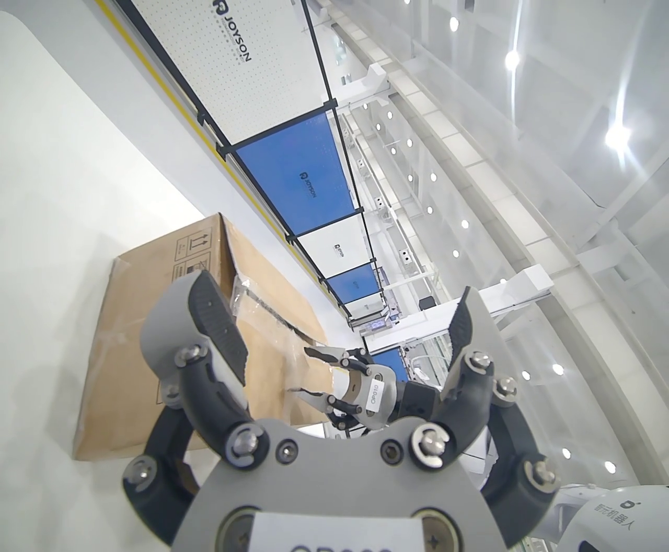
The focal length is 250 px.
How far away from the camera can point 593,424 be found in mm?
4361

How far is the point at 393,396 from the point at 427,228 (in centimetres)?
767.2

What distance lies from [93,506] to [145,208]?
390mm

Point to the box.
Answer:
[136, 341]

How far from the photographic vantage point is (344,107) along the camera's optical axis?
679.5cm

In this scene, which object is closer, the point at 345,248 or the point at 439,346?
the point at 345,248

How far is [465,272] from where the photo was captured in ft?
21.96

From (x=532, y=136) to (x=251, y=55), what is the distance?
4.96 meters

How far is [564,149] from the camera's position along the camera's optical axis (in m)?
3.90

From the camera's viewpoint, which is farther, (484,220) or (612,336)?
(484,220)

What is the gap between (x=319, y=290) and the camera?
4432 mm

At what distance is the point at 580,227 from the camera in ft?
13.60

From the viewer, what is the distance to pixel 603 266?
12.939 feet

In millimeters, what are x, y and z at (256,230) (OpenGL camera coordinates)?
(-860, 475, -2556)

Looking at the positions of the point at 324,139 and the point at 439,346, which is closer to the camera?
the point at 324,139

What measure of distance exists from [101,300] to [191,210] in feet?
0.97

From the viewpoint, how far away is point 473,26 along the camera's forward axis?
14.340ft

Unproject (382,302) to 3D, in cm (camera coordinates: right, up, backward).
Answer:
(99.2, -61.1, -585.4)
